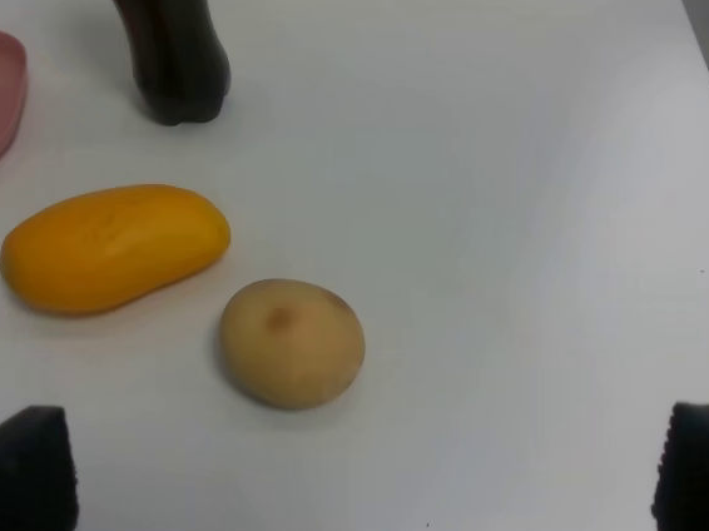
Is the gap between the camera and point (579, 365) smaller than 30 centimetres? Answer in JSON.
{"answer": false}
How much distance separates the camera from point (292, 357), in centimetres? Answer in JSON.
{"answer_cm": 36.9}
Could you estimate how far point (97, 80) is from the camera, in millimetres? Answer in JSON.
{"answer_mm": 558}
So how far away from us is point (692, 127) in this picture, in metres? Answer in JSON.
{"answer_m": 0.527}
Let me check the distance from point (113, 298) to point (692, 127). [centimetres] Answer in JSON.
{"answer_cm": 39.5}
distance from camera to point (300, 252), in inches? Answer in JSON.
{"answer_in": 18.2}
